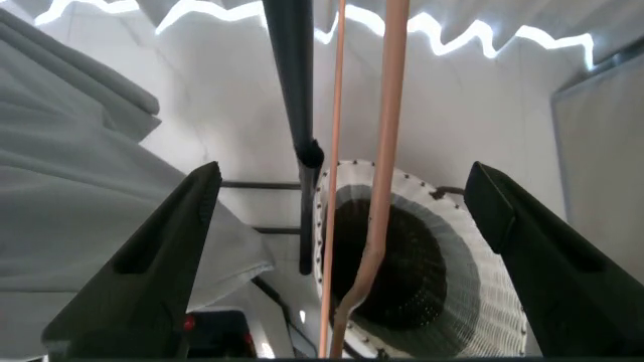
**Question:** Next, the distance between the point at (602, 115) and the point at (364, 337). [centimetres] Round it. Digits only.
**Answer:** 101

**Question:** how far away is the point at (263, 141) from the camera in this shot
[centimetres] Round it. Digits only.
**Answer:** 109

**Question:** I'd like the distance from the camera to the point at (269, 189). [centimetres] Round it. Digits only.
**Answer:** 106

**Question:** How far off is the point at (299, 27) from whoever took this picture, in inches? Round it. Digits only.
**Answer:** 5

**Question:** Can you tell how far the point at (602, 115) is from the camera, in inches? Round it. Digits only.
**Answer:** 39

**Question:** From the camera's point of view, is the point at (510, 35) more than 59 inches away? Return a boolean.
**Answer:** false

